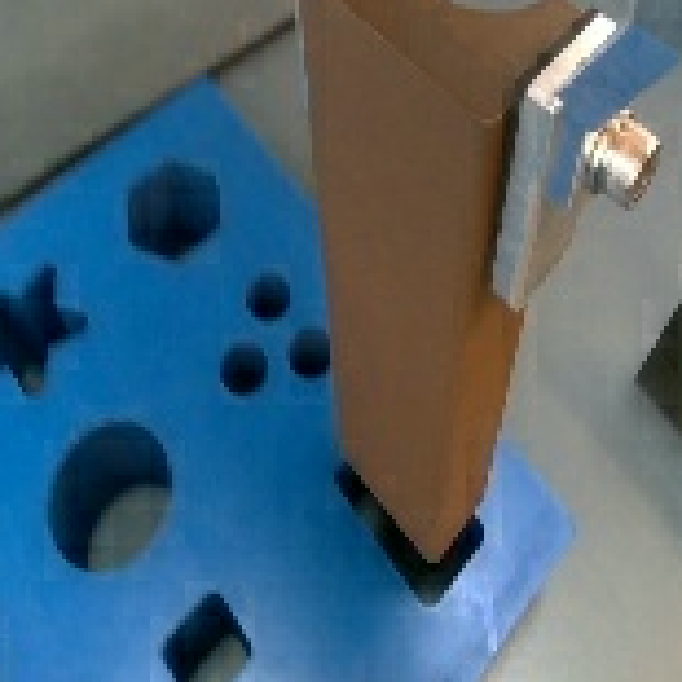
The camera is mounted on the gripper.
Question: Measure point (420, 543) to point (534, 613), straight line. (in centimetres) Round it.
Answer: I'd say 9 centimetres.

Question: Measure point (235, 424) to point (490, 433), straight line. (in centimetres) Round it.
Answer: I'd say 10 centimetres.

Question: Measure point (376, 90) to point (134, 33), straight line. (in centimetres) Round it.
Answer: I'd say 28 centimetres.

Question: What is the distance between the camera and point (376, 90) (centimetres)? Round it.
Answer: 13 centimetres or so.

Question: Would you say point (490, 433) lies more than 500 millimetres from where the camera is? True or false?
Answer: false

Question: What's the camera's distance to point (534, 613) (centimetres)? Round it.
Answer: Maybe 28 centimetres.

